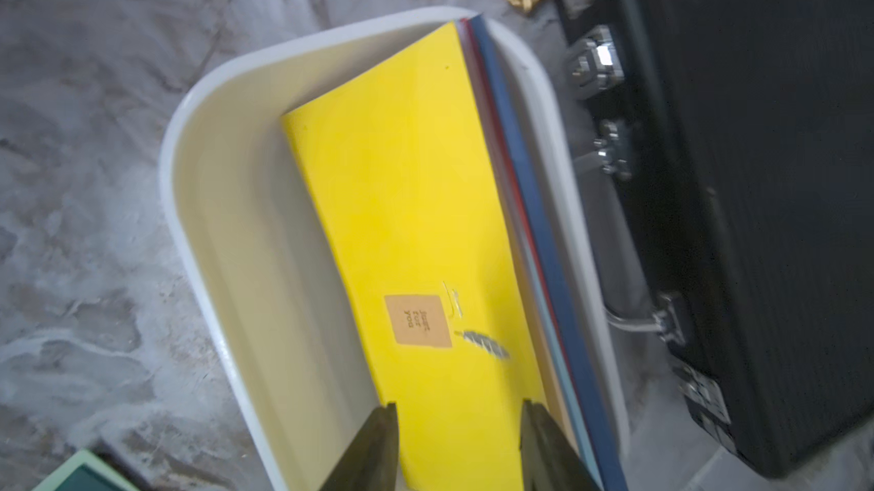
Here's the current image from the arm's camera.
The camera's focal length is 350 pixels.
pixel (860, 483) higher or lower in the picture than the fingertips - Lower.
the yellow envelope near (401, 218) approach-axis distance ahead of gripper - 3 in.
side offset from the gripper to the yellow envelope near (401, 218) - 1 in to the left.
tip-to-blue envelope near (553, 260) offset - 2 in to the right / 0 in up / 3 in forward.
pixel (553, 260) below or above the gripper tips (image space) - Above.
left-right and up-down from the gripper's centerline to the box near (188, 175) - 4 in to the left / 2 in up.
